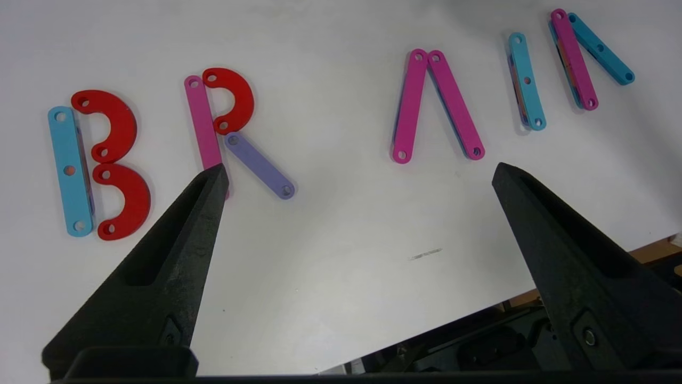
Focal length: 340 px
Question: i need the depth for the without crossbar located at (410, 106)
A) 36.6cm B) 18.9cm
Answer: A

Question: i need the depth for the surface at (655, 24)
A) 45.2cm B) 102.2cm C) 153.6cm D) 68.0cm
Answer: A

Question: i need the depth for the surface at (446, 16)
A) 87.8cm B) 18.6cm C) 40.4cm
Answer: C

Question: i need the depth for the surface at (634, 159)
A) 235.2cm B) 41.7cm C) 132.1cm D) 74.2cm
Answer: B

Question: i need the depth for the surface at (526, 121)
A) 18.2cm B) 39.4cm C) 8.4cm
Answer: B

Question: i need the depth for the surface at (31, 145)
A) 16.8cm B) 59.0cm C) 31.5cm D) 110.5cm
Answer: C

